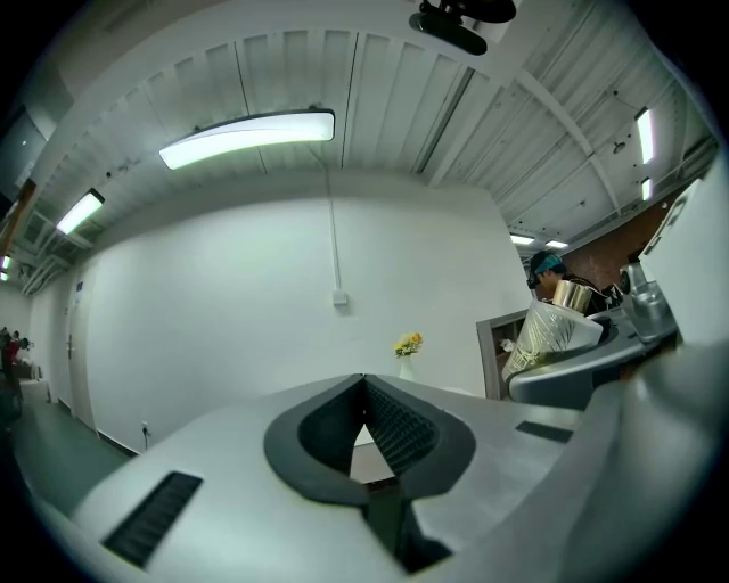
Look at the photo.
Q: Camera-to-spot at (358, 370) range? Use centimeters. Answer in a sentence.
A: I'd estimate 97.0 cm.
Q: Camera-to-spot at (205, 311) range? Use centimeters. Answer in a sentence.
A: I'd estimate 90.2 cm.
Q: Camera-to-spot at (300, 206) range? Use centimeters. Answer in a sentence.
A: I'd estimate 119.0 cm.
